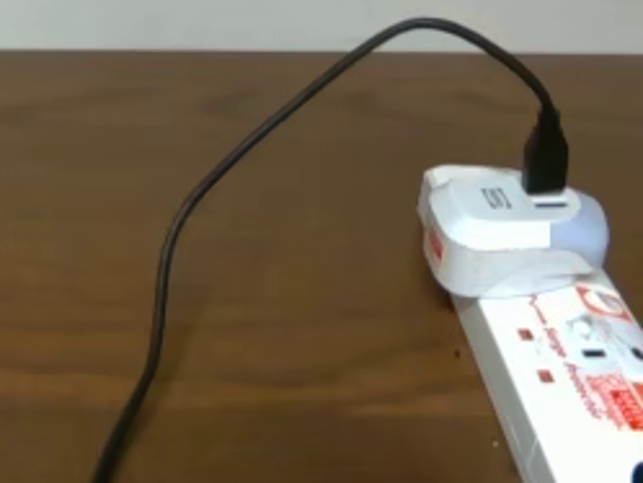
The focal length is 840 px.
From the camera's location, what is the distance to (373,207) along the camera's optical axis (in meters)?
0.45

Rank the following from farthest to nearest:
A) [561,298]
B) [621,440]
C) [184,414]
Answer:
[561,298] > [184,414] > [621,440]

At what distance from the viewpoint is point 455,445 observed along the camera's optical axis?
32.5cm

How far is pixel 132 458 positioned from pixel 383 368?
10.9 cm

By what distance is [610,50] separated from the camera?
25.49 inches

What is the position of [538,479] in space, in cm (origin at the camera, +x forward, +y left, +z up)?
(30.1, -7.2, -8.0)

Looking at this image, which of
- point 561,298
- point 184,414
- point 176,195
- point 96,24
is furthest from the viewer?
point 96,24

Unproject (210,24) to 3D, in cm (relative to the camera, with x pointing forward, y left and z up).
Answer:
(60.1, 8.2, 15.9)

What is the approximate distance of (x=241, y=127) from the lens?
51.3 cm

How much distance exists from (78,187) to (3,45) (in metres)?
0.21

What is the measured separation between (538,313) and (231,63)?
32.6 cm

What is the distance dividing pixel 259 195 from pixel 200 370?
5.33 inches

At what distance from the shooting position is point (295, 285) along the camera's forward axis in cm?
39.2

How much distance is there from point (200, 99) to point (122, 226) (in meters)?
0.15

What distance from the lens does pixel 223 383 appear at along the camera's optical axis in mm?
340

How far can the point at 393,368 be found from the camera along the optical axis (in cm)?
35.6

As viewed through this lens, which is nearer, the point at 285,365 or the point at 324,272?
the point at 285,365

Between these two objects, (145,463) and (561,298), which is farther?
(561,298)

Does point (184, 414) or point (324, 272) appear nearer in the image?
point (184, 414)

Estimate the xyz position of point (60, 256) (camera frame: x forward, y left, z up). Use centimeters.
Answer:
(39.8, 12.7, -0.8)

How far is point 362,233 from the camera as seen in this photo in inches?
16.90

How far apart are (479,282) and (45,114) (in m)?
0.30

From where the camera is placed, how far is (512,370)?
326 mm
